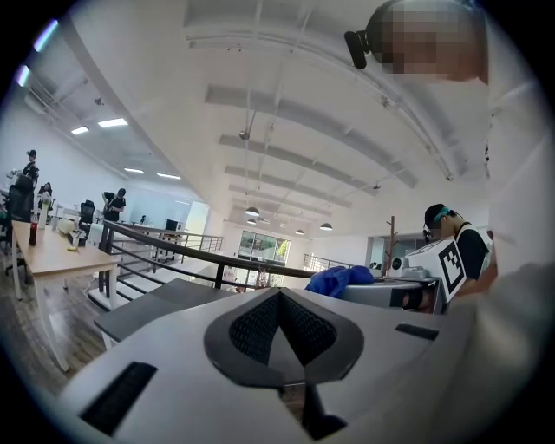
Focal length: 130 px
For the spot at pixel 366,204 and the spot at pixel 197,123, which is farther from the camera? Reply in plain English.
My answer is the spot at pixel 366,204.
Which is farther from the spot the photo was taken from, the spot at pixel 333,317 or the spot at pixel 267,186? Reply in plain English.
That would be the spot at pixel 267,186.
What's the camera's distance to the spot at pixel 347,138? Reply in plain English.
Roughly 2.29 metres.
